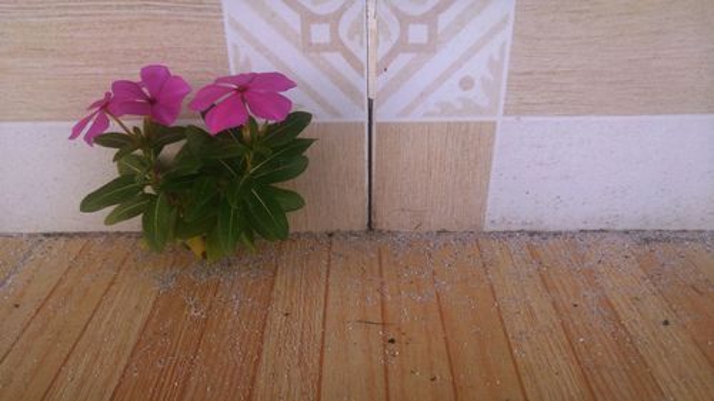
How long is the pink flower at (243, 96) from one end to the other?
4.6 centimetres
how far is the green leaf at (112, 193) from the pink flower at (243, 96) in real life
8.8 centimetres
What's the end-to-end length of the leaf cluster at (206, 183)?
10.8 centimetres
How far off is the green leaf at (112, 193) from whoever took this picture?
38.4 centimetres
